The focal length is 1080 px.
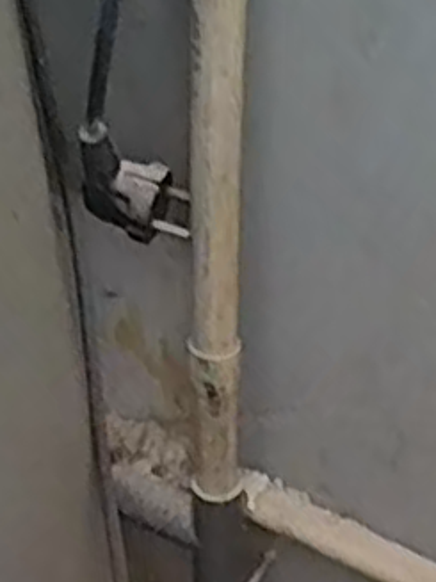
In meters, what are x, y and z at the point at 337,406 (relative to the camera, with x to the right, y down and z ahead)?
(0.063, 0.062, 0.569)

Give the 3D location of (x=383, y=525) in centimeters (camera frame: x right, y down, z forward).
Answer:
(9.2, 13.1, 59.3)

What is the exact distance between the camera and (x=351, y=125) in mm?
460

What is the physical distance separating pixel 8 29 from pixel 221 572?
357 millimetres

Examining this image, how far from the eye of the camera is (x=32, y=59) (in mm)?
427

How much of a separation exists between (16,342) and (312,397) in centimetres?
18.7

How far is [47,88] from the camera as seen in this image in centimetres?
44.5

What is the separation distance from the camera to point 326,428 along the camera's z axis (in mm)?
577

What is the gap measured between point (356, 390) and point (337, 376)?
0.50 inches

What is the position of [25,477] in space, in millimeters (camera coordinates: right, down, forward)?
(-86, 84, 486)

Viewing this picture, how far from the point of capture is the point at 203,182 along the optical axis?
46.4 centimetres

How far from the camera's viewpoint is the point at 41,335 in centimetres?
46.0

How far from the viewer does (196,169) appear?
462mm

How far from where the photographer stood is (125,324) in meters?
0.60

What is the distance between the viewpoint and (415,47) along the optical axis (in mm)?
423

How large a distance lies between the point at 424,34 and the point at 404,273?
11.5 centimetres
